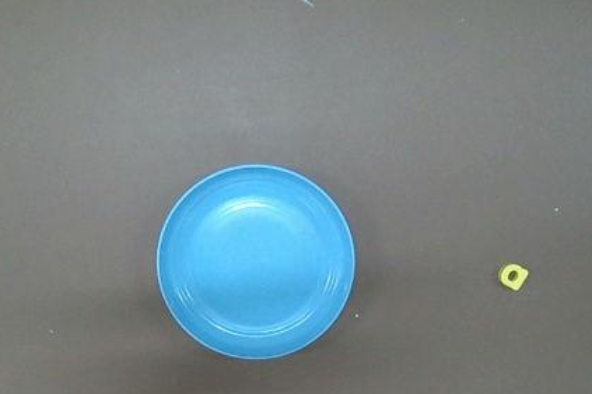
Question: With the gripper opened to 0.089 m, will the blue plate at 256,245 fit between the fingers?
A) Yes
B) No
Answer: B

